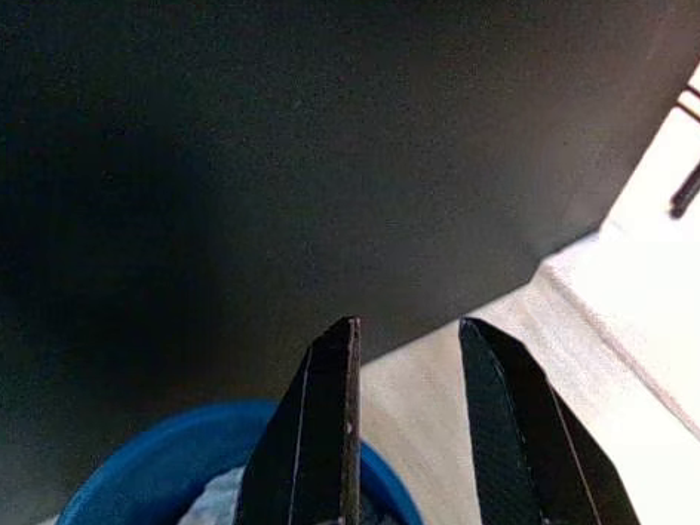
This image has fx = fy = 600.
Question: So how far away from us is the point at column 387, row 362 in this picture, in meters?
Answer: Approx. 0.840 m.

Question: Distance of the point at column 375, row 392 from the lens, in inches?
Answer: Approx. 31.9 in.

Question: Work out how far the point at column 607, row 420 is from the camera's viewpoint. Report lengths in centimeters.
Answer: Approx. 81.4 cm.

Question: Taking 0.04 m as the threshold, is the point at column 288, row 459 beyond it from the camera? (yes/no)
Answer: Yes.

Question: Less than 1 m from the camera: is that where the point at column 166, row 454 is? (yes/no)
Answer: Yes.

